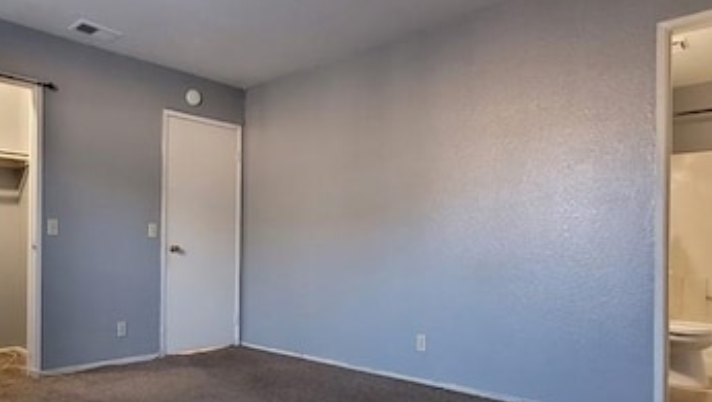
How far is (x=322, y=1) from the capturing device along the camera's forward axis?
3.45 metres

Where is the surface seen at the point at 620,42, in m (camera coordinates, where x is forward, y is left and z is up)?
(3.21, -1.36, 0.82)

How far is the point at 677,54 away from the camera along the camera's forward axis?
14.8 ft

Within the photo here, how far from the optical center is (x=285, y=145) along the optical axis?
4808mm

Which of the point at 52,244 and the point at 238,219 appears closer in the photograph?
the point at 52,244

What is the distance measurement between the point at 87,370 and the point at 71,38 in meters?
2.44

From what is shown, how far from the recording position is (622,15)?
322 centimetres

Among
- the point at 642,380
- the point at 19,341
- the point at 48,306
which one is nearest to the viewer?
the point at 642,380

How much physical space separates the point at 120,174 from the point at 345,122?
183 cm

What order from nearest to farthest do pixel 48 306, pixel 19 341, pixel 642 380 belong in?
pixel 642 380
pixel 48 306
pixel 19 341

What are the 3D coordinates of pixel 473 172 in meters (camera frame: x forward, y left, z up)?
(3.65, -0.71, 0.17)

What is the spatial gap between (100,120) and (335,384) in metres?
2.65

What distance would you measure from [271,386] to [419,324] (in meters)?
1.11

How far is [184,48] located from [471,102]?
2.14 metres

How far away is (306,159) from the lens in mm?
4634

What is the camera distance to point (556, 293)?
10.7ft

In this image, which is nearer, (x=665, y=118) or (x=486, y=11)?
(x=665, y=118)

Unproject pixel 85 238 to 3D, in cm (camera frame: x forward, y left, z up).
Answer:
(384, 205, -28)

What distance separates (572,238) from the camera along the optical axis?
3252 millimetres

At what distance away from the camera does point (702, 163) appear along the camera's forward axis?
17.8 feet

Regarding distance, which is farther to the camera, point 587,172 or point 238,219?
point 238,219

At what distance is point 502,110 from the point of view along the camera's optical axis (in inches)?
141

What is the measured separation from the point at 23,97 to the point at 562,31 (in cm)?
405
